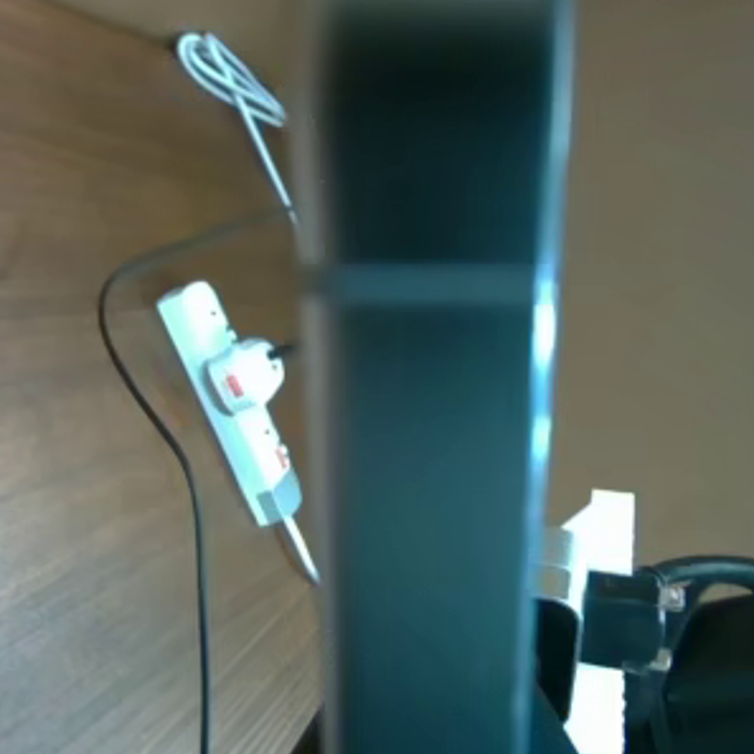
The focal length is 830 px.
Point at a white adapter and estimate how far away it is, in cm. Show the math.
Position in the image: (234, 371)
Endpoints: (194, 282), (298, 508)
Size in the image = √((298 − 194)² + (508 − 282)²) = 249 px
Real size ≈ 20.6 cm
Depth = focal length × real size ÷ size in the image = 830 × 20.6 ÷ 249 = 68.7 cm
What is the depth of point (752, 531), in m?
0.973
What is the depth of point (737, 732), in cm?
25.0
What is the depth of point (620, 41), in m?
0.917
